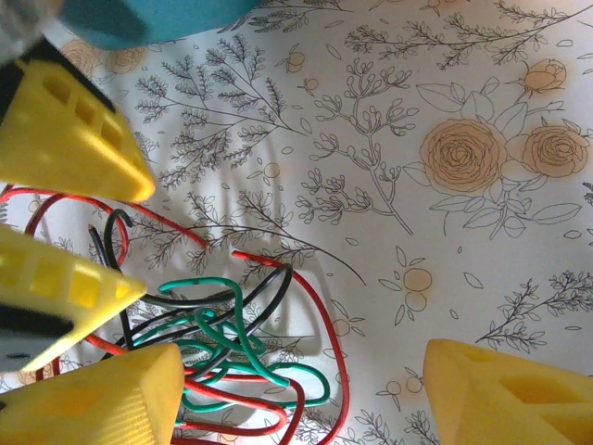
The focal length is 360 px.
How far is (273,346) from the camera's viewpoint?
0.177 meters

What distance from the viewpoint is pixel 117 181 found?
14.9 centimetres

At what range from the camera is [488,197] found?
6.69 inches

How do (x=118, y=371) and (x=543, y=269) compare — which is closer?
(x=118, y=371)

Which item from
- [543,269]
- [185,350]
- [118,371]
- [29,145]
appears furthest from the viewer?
[185,350]

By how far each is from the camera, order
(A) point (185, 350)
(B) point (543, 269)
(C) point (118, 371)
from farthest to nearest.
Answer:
(A) point (185, 350) → (B) point (543, 269) → (C) point (118, 371)

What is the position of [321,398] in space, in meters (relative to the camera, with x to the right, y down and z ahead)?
(0.010, 0.081, 0.166)

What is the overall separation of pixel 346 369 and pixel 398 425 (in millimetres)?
31

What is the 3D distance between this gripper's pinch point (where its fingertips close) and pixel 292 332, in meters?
0.085

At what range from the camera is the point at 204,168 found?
0.208 meters

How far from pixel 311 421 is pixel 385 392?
0.037 m

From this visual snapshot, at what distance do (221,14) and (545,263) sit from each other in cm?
21.7

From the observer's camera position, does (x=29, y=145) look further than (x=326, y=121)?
No

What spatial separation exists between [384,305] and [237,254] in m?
0.078

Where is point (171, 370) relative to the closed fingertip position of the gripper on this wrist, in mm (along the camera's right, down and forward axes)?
(-32, 0, -6)

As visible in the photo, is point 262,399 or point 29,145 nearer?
point 29,145

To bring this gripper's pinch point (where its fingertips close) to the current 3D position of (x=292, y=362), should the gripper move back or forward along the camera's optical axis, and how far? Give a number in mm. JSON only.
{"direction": "forward", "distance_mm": 79}

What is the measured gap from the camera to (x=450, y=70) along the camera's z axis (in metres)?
0.188

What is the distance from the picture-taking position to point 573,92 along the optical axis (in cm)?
17.2

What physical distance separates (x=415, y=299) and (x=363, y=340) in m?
0.031

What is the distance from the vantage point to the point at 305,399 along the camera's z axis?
16.4 centimetres

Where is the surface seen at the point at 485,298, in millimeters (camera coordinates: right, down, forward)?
(84, 34, 161)

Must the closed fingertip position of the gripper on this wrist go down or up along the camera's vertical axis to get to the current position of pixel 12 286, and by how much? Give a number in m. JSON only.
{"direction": "up", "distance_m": 0.020}

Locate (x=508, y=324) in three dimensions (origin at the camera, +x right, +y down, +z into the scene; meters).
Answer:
(0.091, 0.045, 0.156)

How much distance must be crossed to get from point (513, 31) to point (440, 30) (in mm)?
36

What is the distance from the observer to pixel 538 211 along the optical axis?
163 mm

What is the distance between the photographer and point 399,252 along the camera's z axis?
0.173m
